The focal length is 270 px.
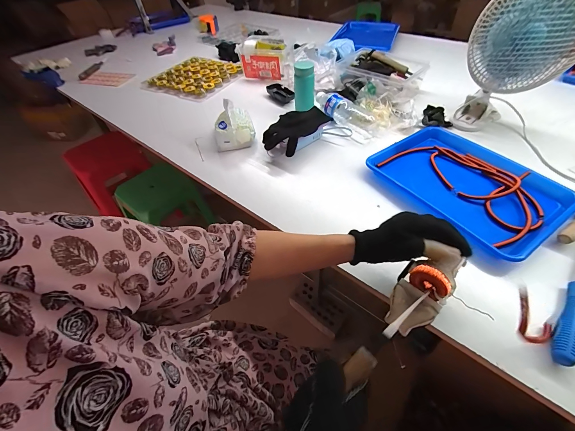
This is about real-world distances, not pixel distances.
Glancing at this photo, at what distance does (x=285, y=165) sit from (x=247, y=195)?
0.122 meters

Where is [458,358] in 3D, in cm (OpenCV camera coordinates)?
(44.8, 37.5, 70.4)

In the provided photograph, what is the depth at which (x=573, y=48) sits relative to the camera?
52.2cm

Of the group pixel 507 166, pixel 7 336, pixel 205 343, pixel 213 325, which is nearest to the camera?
pixel 7 336

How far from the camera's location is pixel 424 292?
0.317m

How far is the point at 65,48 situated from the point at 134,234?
5.867 ft

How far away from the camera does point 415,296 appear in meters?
0.318

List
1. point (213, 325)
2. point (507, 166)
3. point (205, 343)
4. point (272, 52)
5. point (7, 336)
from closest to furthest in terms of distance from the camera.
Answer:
1. point (7, 336)
2. point (205, 343)
3. point (213, 325)
4. point (507, 166)
5. point (272, 52)

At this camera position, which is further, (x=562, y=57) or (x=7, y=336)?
(x=562, y=57)

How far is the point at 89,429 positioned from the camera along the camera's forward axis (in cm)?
18.0

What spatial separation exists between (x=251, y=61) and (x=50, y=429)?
103.2 cm

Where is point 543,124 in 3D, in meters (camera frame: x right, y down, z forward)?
(0.684, -0.242, 0.716)

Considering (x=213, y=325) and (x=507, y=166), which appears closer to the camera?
(x=213, y=325)

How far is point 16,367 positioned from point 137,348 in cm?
9.3

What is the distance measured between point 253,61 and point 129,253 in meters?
0.924

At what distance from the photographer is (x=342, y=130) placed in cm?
69.5

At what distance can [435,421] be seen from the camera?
0.749m

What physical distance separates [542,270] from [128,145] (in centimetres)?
148.4

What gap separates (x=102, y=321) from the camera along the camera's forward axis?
19.5cm

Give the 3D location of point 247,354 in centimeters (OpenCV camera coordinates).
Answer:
(-7.9, 27.6, 53.3)

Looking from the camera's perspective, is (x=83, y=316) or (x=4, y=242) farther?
(x=83, y=316)

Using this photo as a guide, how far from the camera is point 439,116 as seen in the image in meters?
0.707

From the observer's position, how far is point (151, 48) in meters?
1.292
